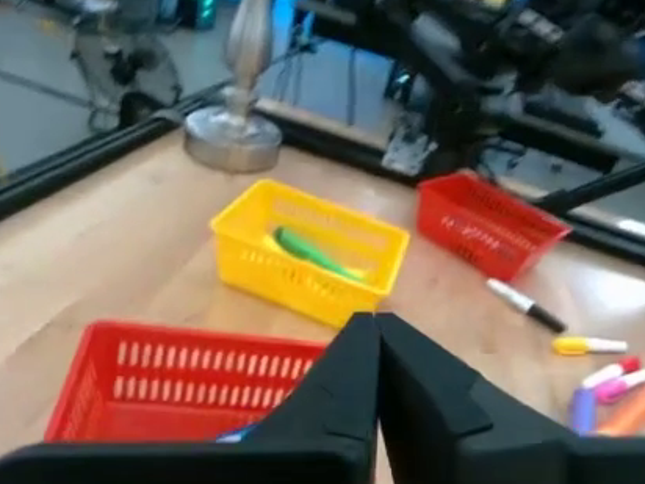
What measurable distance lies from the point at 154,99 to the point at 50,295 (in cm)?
38.5

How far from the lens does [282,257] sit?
402 millimetres

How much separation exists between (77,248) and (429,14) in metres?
0.563

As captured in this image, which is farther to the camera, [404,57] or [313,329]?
[404,57]

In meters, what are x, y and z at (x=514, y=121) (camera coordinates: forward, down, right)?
(0.958, -0.228, 0.363)

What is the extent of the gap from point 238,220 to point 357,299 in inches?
5.14

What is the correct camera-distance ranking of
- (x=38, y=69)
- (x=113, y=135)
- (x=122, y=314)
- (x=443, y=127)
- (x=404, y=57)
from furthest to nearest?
1. (x=38, y=69)
2. (x=404, y=57)
3. (x=443, y=127)
4. (x=113, y=135)
5. (x=122, y=314)

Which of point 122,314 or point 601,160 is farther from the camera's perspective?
point 601,160

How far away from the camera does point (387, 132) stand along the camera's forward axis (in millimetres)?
814

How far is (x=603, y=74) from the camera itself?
0.448 m

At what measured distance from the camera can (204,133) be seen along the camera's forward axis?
0.623 metres

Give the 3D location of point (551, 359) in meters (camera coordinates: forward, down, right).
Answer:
(0.457, 0.106, 0.207)

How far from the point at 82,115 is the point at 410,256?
2503mm

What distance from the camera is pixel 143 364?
0.980ft

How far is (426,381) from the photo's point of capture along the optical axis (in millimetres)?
73

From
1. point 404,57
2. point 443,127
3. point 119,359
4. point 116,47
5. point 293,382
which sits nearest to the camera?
point 119,359

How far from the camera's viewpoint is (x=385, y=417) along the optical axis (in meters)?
0.087

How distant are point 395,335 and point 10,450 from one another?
0.890ft

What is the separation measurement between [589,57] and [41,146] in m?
2.313

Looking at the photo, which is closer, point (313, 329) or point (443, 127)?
point (313, 329)

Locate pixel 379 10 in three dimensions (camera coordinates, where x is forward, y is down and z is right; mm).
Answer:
(771, -354, 87)

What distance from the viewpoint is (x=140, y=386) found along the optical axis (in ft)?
0.995

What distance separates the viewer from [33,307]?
0.361m
